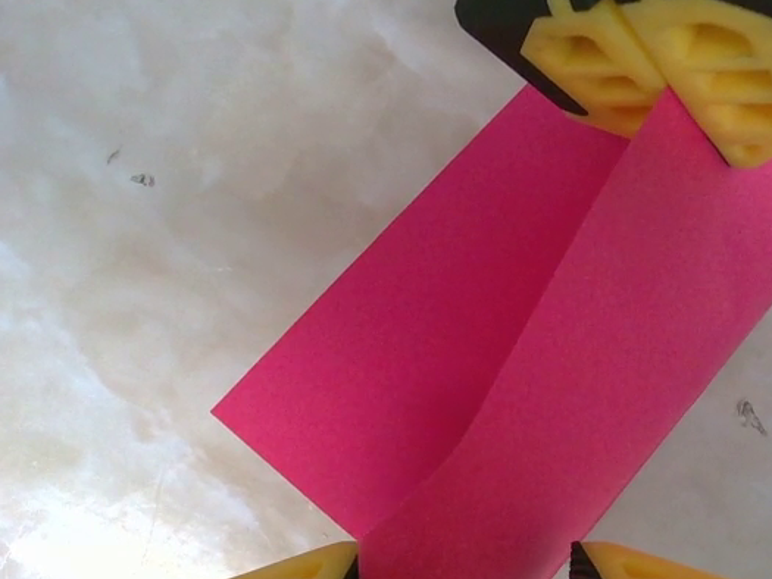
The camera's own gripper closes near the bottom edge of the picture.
(1) How far left or right should I steer the arm to line up with the pink paper at (371, 390) in millimetres? Tell me briefly.
Solution: About 26 mm left.
(2) By how much should the gripper move forward to bring its tips level with the pink paper at (371, 390) in millimetres? Tell me briefly.
Solution: About 62 mm.
